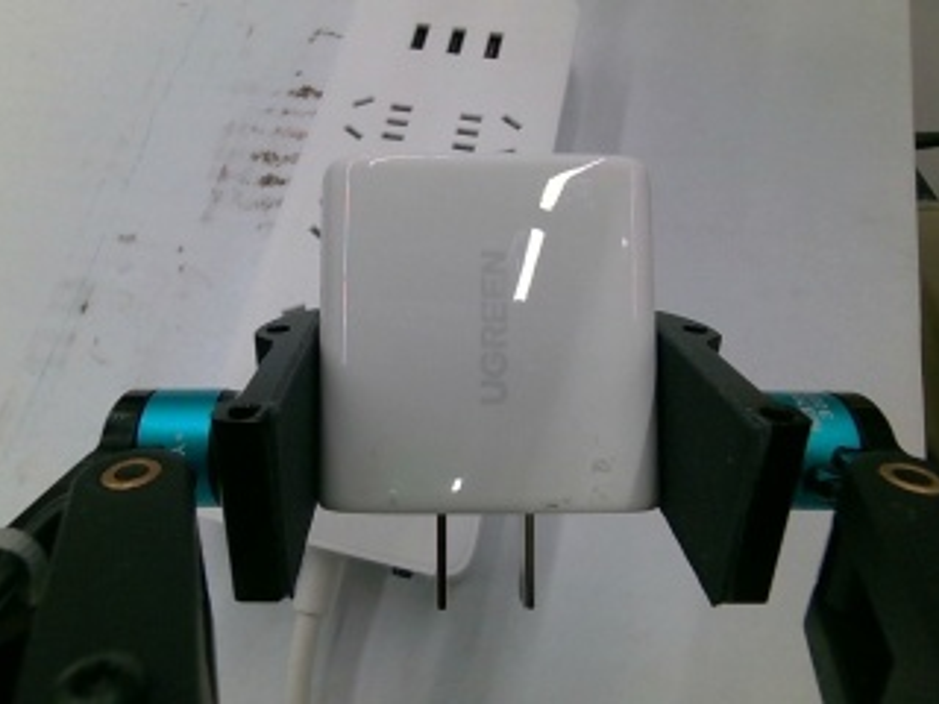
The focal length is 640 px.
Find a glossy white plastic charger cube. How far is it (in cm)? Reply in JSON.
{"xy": [488, 332], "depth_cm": 7.7}
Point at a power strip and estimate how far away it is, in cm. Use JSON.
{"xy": [447, 86], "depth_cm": 22.8}
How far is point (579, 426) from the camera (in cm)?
7.8
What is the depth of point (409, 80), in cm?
23.1
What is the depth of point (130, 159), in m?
0.264
